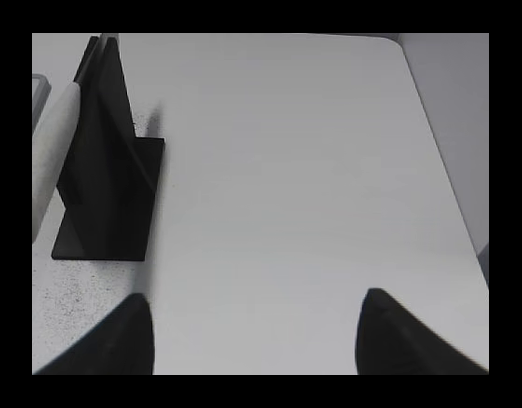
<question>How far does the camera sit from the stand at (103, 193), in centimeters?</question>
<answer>37.5 cm</answer>
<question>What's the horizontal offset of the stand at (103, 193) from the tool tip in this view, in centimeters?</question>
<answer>12.2 cm to the left</answer>
